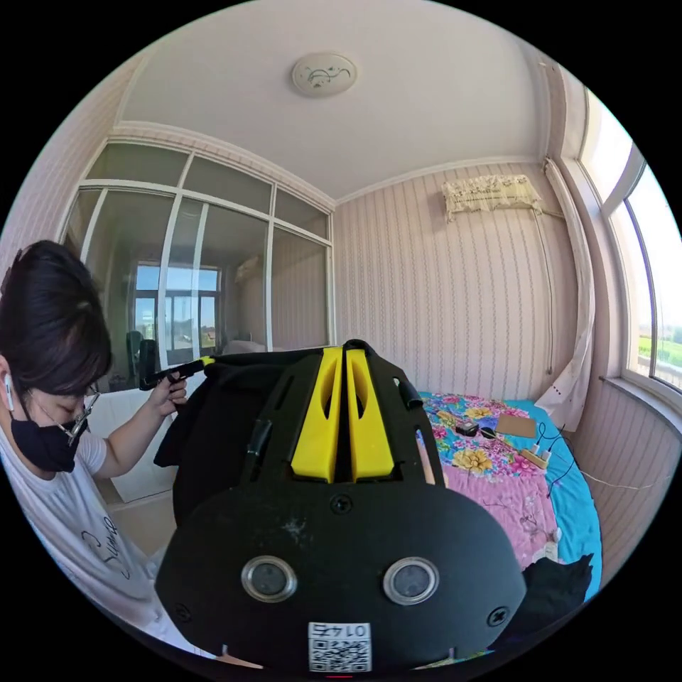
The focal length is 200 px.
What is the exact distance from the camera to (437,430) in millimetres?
1178

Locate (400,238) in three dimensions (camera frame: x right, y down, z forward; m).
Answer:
(0.645, -1.232, 1.974)

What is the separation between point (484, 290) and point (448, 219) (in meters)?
0.782

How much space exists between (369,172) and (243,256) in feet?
5.646

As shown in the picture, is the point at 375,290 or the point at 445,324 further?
the point at 375,290

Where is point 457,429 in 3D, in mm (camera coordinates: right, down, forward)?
(759, 528, 1120)

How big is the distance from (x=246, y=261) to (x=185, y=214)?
2.318ft

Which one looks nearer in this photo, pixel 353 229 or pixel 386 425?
pixel 386 425

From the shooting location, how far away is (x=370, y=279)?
2245 mm

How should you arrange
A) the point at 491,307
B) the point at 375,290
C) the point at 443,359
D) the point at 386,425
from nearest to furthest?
the point at 386,425
the point at 491,307
the point at 443,359
the point at 375,290

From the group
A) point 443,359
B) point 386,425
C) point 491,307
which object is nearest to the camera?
point 386,425

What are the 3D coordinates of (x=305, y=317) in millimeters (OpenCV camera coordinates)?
(-447, -378, 2383)

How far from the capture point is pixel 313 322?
2501mm

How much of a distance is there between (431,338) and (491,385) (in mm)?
767

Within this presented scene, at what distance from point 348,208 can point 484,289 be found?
1978 mm

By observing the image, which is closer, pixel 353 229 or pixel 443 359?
pixel 443 359

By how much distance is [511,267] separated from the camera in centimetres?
135.0

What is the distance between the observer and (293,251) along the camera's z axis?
2071 mm

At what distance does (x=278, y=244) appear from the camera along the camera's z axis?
188.3cm

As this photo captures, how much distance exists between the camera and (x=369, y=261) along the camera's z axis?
7.317 ft

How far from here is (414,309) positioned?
1.982m

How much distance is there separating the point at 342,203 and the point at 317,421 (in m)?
3.056

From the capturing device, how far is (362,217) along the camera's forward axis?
2.205m
